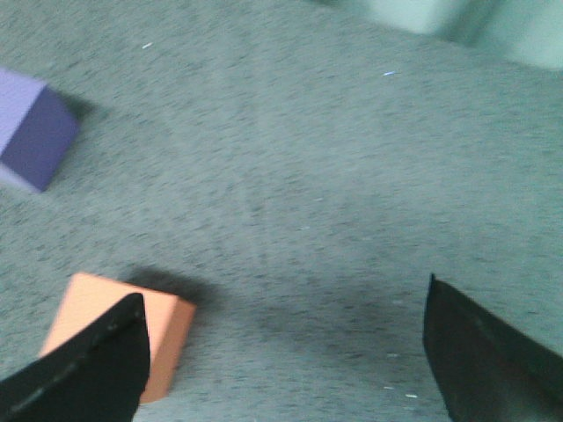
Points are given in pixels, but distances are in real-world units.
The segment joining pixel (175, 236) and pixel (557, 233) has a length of 29 centimeters.
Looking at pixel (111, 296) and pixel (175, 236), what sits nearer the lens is pixel (111, 296).
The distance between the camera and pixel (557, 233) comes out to 33 centimeters.
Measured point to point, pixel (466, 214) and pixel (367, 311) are 11 centimeters apart.
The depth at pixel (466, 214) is 33 centimeters.
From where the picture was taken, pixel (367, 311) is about 31 centimeters away.
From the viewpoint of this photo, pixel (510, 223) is 33 centimeters away.
